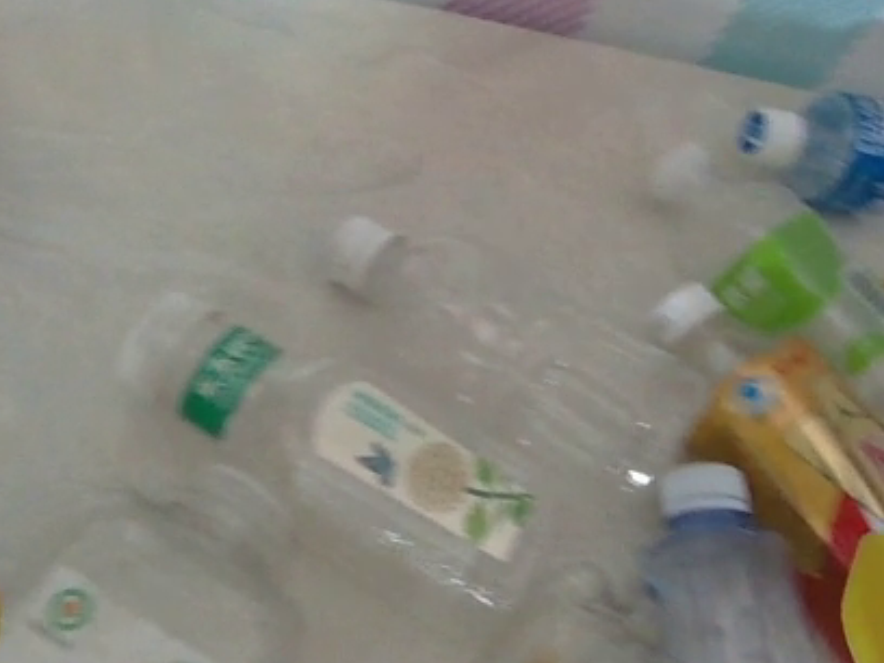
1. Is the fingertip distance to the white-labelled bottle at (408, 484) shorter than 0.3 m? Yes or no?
Yes
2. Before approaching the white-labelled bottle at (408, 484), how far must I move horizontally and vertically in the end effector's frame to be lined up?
Left 0.002 m, then down 0.114 m
